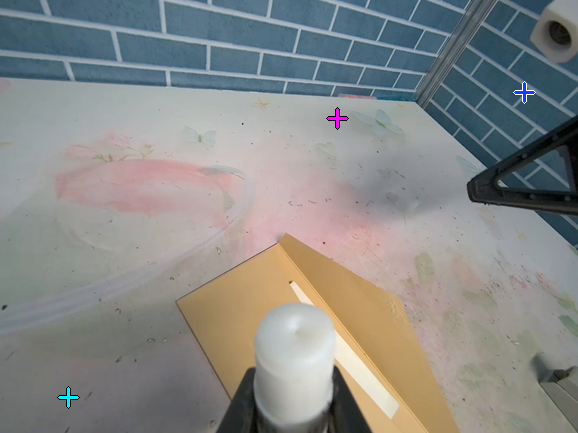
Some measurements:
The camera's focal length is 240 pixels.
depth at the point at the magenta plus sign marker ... 48cm.
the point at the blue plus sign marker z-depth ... 53cm.
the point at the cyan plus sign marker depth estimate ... 14cm.
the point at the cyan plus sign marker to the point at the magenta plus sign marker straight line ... 49cm.
